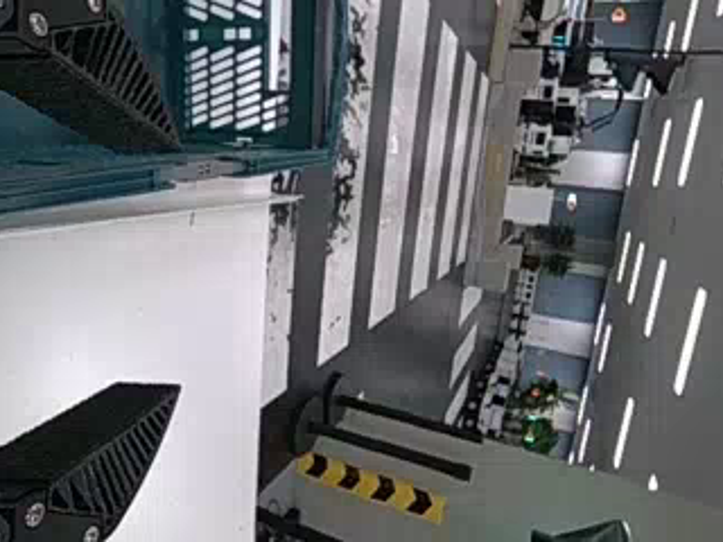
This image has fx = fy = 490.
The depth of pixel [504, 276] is 6.7 meters.
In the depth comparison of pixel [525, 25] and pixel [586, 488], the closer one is pixel [586, 488].
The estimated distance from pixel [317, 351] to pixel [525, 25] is 5.4 meters.
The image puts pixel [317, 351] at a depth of 2.6 meters.
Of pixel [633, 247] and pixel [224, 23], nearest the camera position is pixel [224, 23].
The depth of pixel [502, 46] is 5.8 meters.
